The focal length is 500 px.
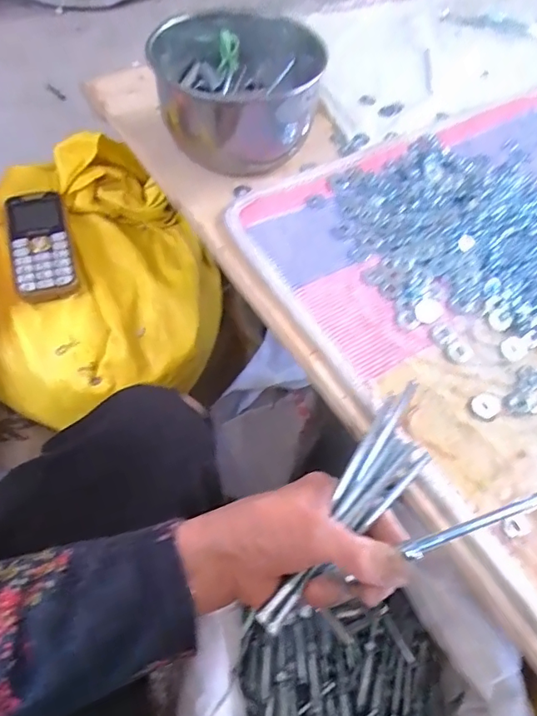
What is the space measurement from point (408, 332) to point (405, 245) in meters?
0.100

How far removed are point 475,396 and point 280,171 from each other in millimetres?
297

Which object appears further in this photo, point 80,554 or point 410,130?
point 410,130

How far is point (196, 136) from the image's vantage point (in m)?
0.524

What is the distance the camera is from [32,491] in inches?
13.60

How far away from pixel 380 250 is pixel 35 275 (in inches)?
12.81

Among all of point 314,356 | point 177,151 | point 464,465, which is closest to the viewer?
point 464,465

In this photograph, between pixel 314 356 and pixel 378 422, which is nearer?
pixel 378 422

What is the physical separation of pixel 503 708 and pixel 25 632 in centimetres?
33.4

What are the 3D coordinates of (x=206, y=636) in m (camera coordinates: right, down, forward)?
(-0.049, 0.219, 0.388)

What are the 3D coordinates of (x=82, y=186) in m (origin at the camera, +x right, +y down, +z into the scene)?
(-0.204, -0.189, 0.553)

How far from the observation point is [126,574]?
0.291 m

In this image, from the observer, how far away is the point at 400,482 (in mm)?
315

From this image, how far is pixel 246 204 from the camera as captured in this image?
0.475 m

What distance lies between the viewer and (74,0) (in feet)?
5.139

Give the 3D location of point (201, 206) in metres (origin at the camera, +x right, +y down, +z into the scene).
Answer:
(-0.065, -0.149, 0.489)

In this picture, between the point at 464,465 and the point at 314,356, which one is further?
the point at 314,356

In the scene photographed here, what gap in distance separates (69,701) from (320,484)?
0.205 metres

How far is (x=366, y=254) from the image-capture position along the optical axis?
0.457 meters

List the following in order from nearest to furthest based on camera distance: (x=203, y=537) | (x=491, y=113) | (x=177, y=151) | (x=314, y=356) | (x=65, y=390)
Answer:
(x=203, y=537), (x=314, y=356), (x=65, y=390), (x=177, y=151), (x=491, y=113)

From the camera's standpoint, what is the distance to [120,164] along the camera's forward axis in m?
0.547

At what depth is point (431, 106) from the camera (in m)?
0.604

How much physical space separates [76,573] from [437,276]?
0.364 metres
